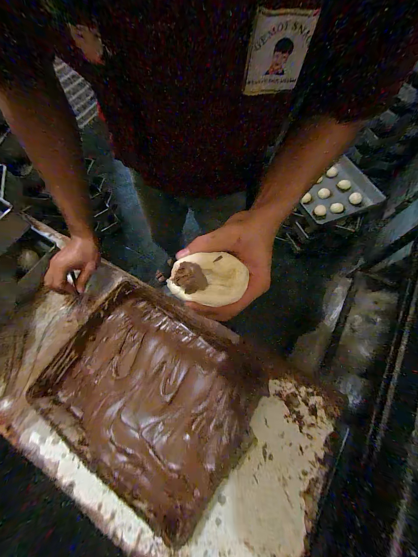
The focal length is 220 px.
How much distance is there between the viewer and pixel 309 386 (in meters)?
0.425

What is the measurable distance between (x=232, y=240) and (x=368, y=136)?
7.79 inches

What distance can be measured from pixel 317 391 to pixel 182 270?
389 millimetres

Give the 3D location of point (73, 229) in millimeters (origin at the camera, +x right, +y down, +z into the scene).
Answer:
(-283, -102, 450)

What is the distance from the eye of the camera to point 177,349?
458 mm

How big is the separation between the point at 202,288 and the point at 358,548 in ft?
1.472

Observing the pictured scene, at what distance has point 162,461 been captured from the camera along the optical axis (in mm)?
356

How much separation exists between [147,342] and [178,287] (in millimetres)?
293

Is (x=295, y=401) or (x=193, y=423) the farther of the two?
(x=295, y=401)

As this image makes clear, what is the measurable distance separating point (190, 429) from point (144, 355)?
160 millimetres

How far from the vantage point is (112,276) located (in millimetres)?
499

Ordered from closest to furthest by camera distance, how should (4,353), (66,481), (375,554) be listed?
(375,554), (66,481), (4,353)

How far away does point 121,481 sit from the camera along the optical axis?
13.55 inches

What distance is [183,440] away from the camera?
14.42 inches

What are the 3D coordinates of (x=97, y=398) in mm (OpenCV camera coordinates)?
(-214, 230, 414)

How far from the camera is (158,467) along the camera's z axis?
0.352 meters

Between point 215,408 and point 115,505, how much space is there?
230 millimetres

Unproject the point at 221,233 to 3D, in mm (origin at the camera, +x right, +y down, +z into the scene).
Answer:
(13, -46, 218)

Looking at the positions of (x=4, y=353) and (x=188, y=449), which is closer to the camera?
(x=188, y=449)

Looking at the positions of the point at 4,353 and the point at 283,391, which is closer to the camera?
the point at 283,391

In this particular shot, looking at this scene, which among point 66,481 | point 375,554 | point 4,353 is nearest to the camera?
point 375,554

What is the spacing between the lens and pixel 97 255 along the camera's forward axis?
0.481 m

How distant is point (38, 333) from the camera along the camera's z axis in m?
0.499
